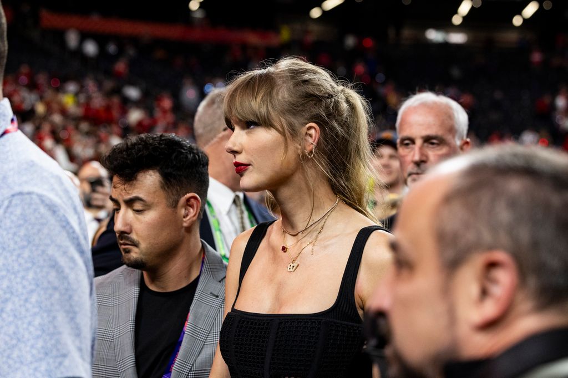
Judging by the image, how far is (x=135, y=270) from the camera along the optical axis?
91.7 inches

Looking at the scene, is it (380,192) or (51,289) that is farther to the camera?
(380,192)

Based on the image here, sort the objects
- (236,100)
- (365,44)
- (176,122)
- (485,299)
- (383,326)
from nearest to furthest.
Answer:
(485,299)
(383,326)
(236,100)
(176,122)
(365,44)

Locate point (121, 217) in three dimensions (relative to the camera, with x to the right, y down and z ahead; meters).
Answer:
(-0.56, 0.10, 2.22)

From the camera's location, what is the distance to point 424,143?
9.57 ft

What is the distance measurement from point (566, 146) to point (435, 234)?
15497 millimetres

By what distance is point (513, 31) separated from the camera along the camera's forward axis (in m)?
25.3

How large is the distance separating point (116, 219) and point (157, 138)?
0.35m

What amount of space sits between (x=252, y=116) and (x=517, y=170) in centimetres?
111

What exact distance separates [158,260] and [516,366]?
1.61m

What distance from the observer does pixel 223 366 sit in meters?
1.86

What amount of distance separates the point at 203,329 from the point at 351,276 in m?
0.63

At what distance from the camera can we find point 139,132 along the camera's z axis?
12.6 metres

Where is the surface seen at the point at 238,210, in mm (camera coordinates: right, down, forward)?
(-208, 97, 2945)

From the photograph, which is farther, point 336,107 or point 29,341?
point 336,107

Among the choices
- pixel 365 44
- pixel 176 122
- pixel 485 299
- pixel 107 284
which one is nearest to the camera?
pixel 485 299

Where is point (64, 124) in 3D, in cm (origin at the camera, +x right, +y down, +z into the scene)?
(-363, -107, 1070)

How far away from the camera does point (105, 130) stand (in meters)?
11.1

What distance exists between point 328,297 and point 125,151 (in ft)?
3.33

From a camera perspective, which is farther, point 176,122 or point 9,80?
point 176,122

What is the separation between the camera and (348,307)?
1.67 meters

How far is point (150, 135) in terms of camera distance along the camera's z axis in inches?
94.9

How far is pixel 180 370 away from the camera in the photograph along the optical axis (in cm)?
201
